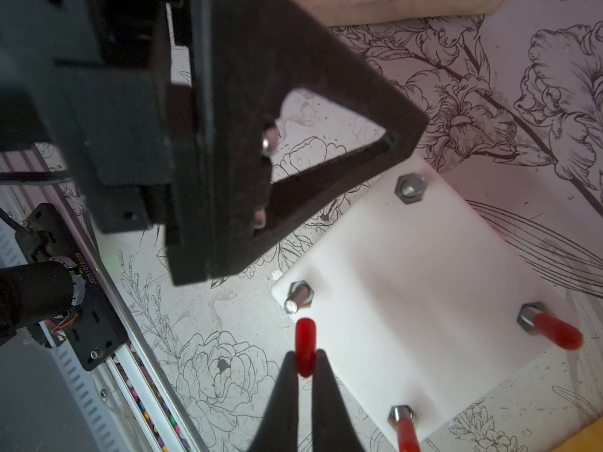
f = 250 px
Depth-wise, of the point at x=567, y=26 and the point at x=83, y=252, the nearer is the point at x=567, y=26.
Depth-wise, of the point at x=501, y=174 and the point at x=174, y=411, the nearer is the point at x=501, y=174.
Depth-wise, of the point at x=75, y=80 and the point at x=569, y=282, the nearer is the point at x=75, y=80.
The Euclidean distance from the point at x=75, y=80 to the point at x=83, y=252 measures 15 inches.
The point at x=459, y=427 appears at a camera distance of 9 inches.
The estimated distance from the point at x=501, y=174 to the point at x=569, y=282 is 4 inches.
